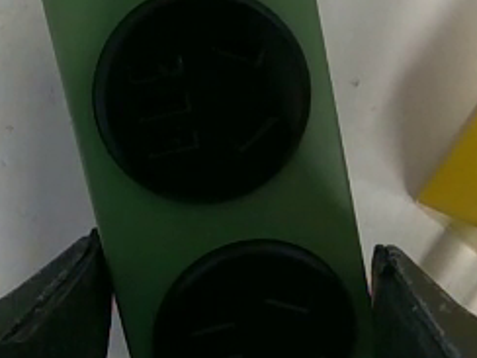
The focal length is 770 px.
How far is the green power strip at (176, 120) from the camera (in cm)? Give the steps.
Real size ≈ 4.5 cm
Endpoints: (79, 144), (332, 84)
Size in pixels = √((332 − 79)² + (144 − 84)²) = 260 px
Depth = focal length × real size / size in pixels = 770 × 4.5 / 260 = 13.3 cm
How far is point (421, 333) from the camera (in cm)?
10.1
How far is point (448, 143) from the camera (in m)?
0.176
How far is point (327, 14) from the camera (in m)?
0.165
